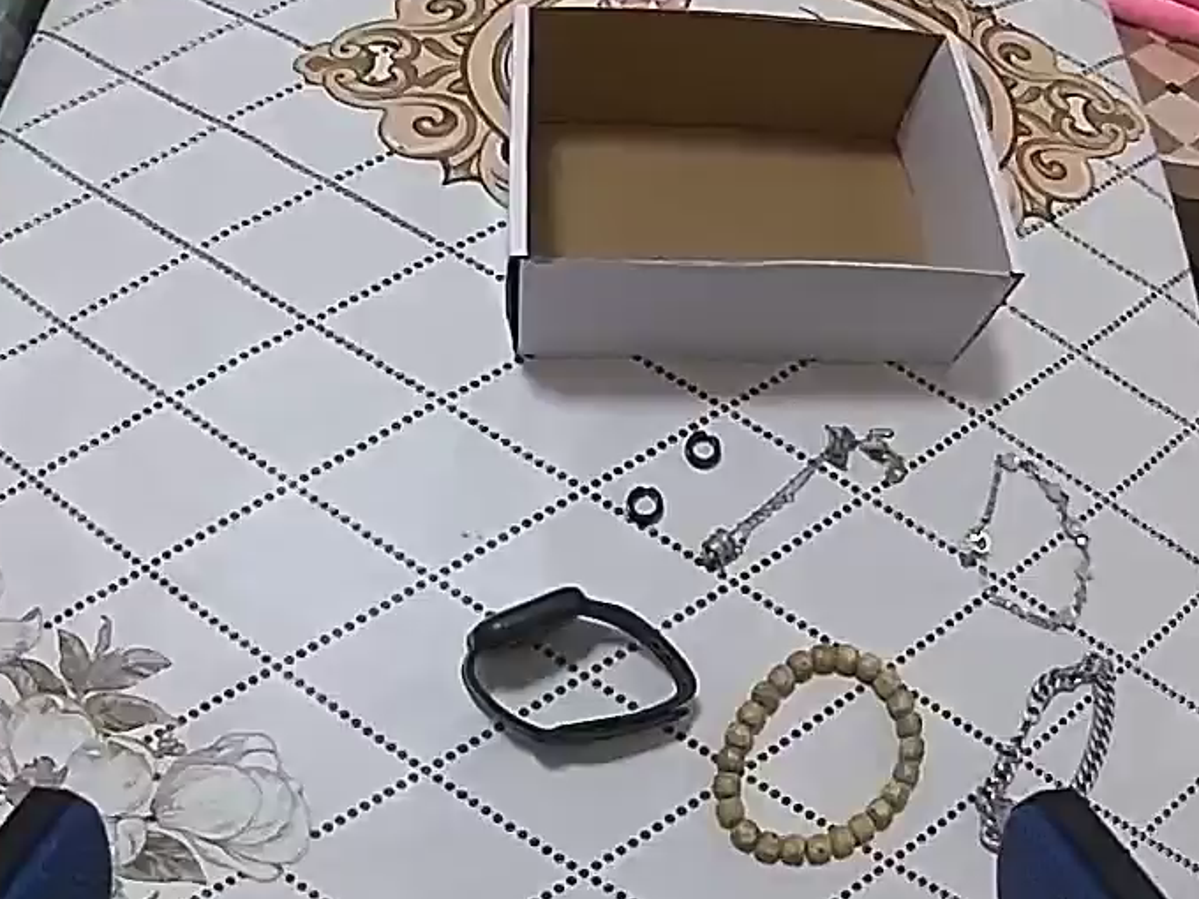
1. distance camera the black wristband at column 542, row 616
363 mm
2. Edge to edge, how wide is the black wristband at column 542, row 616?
70 mm
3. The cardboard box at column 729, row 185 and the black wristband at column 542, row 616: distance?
204 mm
